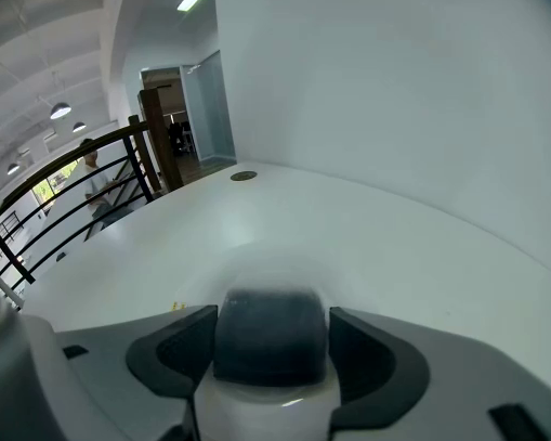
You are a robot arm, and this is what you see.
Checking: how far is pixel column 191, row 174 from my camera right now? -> ~3.300 metres
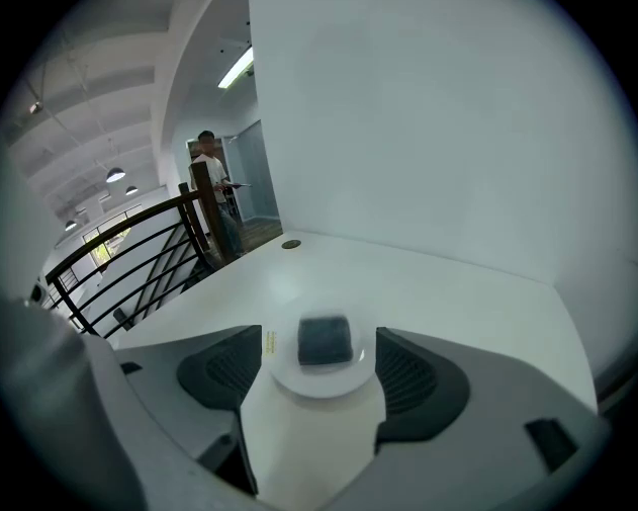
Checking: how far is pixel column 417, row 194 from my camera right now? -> ~0.270 metres
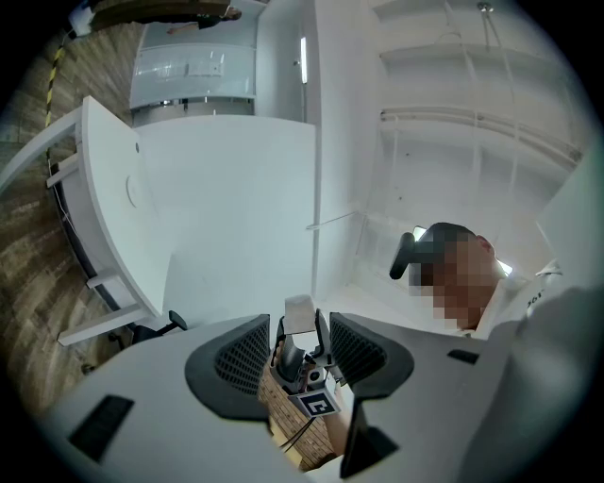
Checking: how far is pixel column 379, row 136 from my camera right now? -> ~1.650 metres
